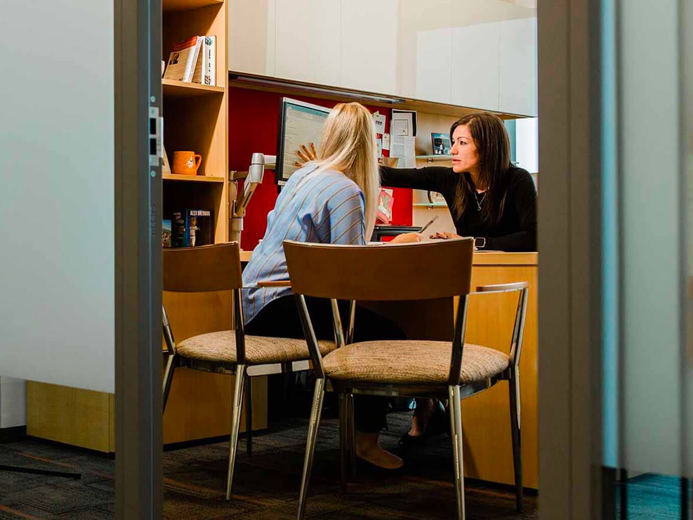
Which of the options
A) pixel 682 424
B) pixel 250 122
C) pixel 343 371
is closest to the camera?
pixel 682 424

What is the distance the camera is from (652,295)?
3.54 ft

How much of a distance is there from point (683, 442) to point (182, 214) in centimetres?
292

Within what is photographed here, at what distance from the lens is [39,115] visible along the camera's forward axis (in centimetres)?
187

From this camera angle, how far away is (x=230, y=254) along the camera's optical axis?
2549mm

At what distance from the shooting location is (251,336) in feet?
9.25

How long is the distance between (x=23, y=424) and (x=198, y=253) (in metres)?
0.80

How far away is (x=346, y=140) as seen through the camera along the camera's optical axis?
3.08 metres

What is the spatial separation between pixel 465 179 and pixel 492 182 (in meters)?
0.13

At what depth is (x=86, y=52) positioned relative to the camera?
1.75 meters

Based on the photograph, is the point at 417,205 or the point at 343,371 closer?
the point at 343,371

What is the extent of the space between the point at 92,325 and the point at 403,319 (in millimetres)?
1443

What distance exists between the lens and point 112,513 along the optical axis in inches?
68.0

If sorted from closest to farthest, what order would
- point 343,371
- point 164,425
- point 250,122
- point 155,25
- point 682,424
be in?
point 682,424 < point 155,25 < point 343,371 < point 164,425 < point 250,122

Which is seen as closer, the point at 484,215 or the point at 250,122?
the point at 484,215

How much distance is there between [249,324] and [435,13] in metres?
2.79

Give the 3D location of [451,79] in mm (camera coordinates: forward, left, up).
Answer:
(5157, -629, 1078)

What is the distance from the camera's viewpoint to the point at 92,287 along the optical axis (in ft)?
5.79

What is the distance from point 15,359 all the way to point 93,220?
0.43 meters

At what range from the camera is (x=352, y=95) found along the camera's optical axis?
187 inches

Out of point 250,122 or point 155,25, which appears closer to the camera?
point 155,25

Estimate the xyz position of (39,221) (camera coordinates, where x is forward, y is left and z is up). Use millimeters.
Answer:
(1882, 678, 85)

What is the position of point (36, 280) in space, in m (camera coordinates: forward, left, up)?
(1.90, 0.69, -0.05)
